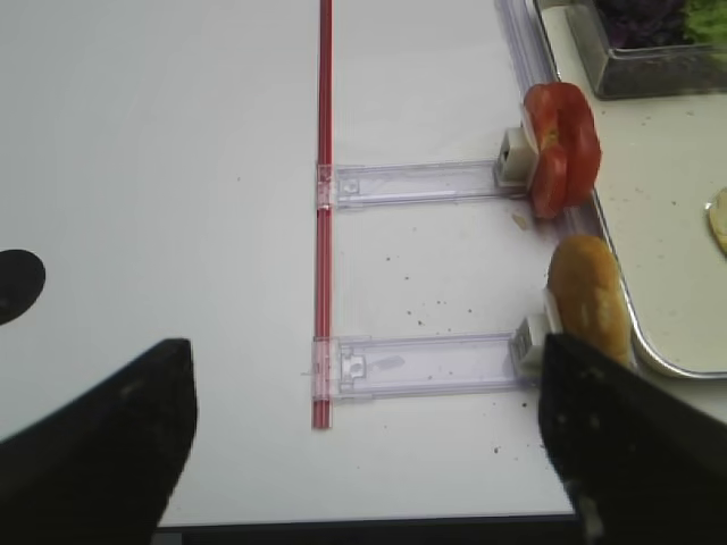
the red strip at pixel (324,229) less than 50 centimetres from the end effector fingertips
Answer yes or no.
yes
